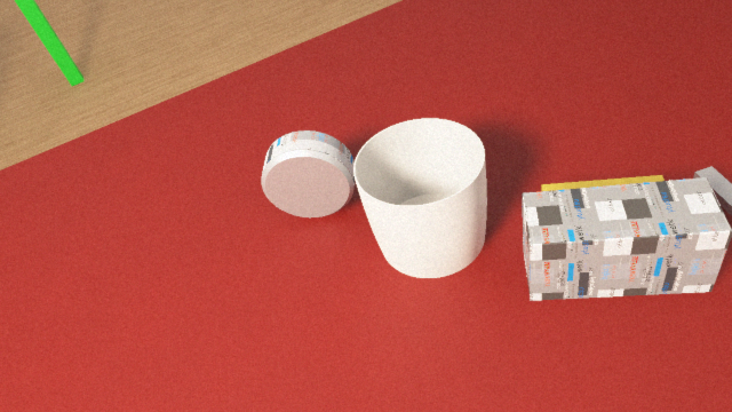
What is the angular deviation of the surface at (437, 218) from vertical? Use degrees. 1
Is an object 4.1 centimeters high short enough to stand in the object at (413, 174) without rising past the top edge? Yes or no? yes
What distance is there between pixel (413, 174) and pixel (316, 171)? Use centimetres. 8.8
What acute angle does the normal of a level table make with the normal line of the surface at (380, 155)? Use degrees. 89
